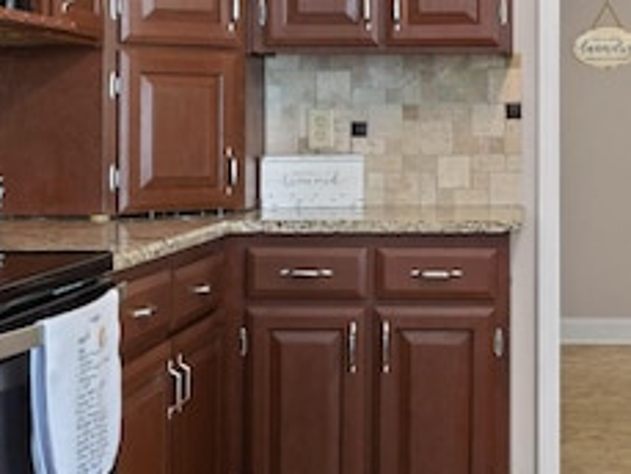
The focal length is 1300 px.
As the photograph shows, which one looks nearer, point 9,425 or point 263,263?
point 9,425

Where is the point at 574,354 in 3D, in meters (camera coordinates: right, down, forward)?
(1.34, 0.60, 6.68)

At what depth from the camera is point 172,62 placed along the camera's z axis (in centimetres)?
353

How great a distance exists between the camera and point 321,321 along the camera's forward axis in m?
3.43

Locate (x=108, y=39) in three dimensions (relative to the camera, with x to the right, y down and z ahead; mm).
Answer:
(-531, -510, 3409)

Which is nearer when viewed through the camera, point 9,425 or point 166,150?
point 9,425

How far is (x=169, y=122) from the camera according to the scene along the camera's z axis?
3.53 m

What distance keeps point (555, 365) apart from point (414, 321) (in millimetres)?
694

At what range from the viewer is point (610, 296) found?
7.05 metres

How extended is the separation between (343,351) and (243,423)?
1.04ft

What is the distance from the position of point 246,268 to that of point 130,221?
32 cm

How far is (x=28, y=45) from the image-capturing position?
3.36 m

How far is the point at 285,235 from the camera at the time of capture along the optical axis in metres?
3.42

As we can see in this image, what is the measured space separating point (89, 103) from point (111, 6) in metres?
0.26

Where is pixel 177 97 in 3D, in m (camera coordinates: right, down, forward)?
(-0.37, -0.38, 3.54)

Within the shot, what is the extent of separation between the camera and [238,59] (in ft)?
12.0

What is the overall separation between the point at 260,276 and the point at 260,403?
1.08 feet

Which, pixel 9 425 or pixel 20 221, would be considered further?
pixel 20 221

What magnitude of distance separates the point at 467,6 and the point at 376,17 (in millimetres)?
257

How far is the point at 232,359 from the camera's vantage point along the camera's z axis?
3.44m

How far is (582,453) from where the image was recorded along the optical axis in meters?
4.60
